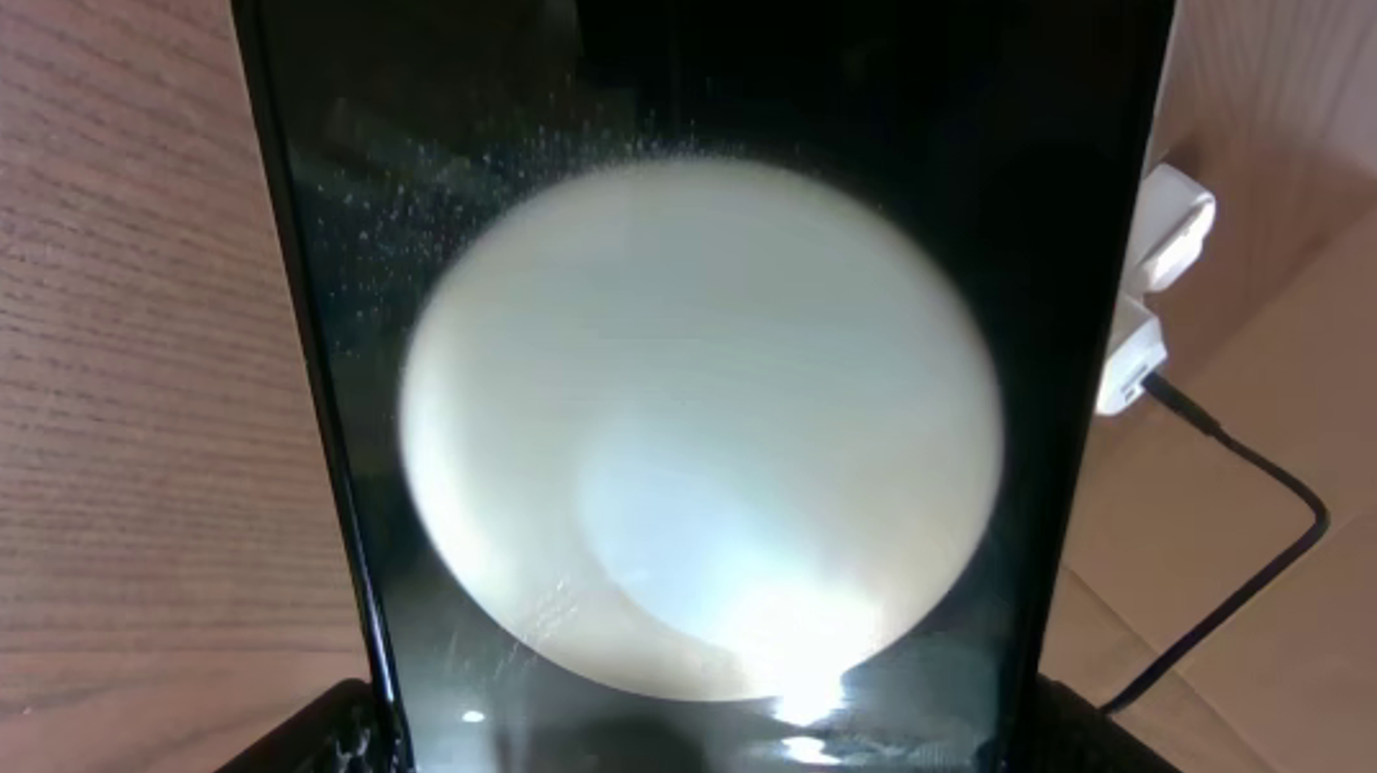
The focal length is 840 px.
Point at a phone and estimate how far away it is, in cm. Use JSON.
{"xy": [949, 91], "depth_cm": 6.4}
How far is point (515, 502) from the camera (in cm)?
8.0
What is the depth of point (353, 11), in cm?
6.4
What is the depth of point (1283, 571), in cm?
67.2
